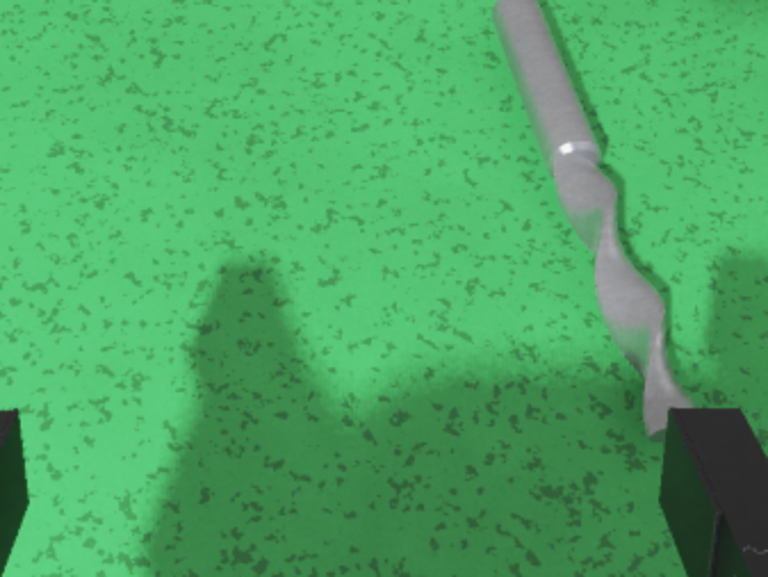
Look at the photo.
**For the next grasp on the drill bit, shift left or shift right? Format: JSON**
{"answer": "right"}

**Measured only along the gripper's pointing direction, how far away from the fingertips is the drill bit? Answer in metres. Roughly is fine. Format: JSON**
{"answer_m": 0.10}

